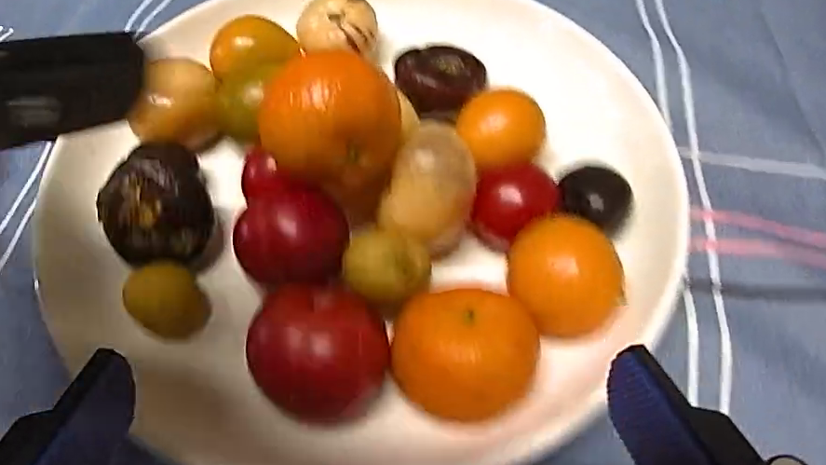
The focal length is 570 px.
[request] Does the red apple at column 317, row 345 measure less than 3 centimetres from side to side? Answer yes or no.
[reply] No.
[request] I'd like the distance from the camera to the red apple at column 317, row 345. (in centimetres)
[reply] Around 15.1 centimetres.
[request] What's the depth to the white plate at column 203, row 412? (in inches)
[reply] Around 6.6 inches.
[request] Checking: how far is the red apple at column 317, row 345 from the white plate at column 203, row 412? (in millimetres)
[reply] Around 51 millimetres.
